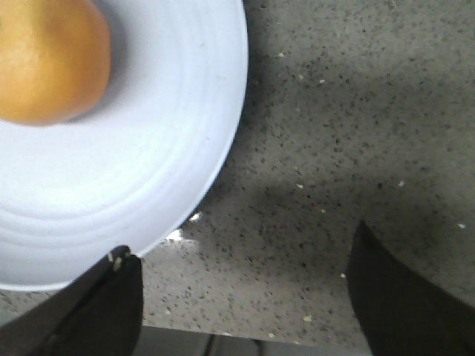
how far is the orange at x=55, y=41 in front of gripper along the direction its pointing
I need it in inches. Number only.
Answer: 2.7
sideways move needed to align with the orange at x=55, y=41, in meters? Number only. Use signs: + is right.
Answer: -0.080
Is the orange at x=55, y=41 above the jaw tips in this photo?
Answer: yes
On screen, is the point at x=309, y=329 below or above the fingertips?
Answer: below
